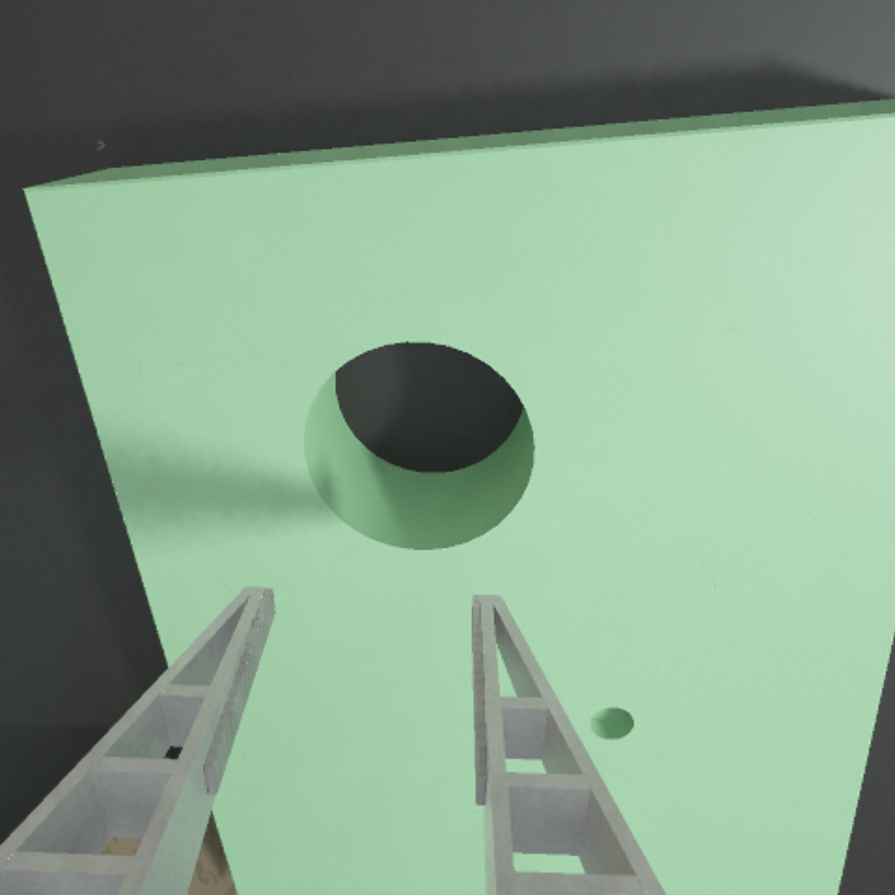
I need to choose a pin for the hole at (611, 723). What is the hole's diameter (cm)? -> Approximately 0.9 centimetres.
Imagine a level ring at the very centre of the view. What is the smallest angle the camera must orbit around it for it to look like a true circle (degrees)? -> Approximately 26°.
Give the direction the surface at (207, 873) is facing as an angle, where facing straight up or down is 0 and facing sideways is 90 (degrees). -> Approximately 90°.
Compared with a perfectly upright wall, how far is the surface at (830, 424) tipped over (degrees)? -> Approximately 90°.
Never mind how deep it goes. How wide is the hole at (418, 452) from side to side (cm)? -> Approximately 4.0 centimetres.
